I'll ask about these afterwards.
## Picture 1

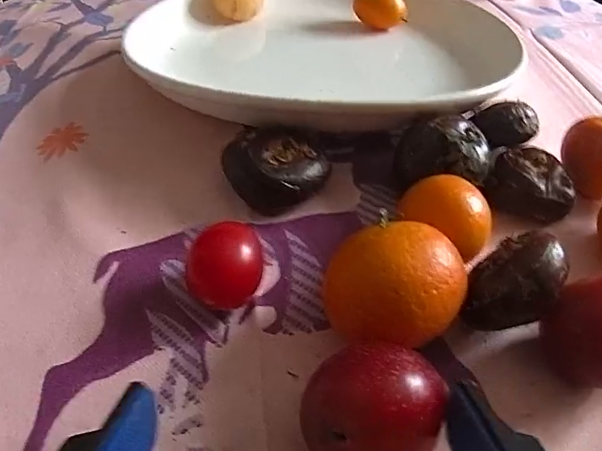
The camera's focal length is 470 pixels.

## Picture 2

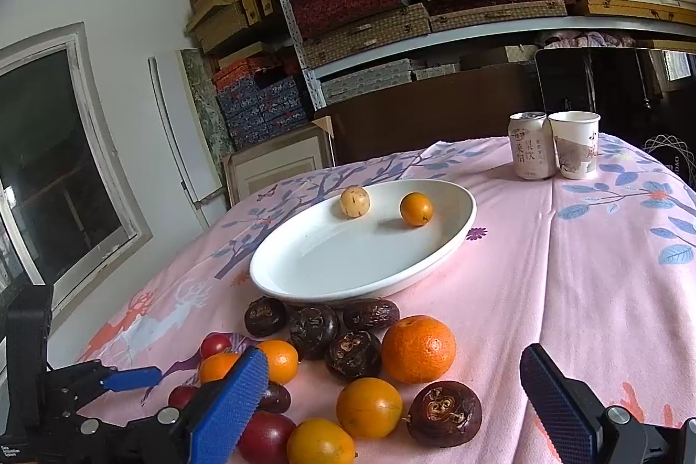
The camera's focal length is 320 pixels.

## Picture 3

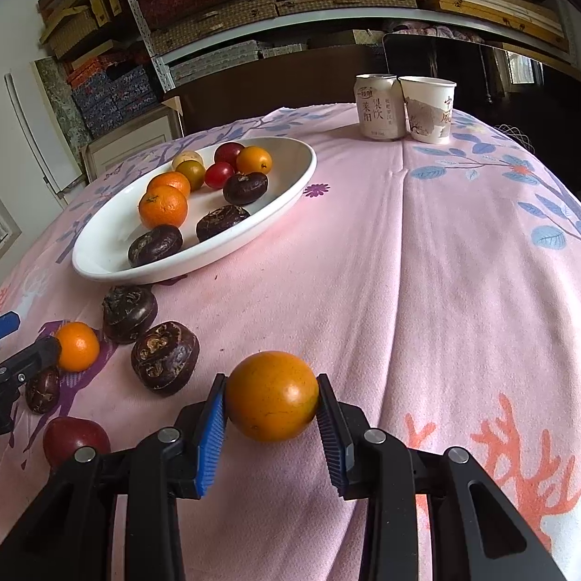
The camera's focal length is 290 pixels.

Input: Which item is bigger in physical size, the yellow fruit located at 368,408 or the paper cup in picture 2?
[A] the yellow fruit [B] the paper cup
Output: B
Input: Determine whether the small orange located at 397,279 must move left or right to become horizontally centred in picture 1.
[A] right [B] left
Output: B
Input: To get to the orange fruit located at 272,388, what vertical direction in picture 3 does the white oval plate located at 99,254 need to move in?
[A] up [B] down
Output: B
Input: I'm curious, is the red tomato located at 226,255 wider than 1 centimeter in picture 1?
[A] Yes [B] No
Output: A
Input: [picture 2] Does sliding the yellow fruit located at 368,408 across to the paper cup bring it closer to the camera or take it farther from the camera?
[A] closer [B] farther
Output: B
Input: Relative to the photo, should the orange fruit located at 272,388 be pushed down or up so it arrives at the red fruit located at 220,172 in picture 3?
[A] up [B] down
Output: A
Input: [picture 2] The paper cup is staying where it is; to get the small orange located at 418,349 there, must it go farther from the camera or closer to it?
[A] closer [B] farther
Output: B
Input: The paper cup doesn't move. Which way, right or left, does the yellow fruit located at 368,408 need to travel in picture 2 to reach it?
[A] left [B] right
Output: B
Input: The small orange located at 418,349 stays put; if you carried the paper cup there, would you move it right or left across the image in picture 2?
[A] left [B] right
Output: A
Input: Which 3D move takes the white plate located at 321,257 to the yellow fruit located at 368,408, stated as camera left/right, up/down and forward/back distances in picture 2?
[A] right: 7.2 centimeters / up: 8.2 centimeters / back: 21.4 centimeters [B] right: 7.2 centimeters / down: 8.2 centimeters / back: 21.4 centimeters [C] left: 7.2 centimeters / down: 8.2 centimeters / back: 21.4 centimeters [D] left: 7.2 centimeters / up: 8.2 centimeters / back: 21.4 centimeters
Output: B
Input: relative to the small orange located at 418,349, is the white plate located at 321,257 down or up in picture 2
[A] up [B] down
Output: A
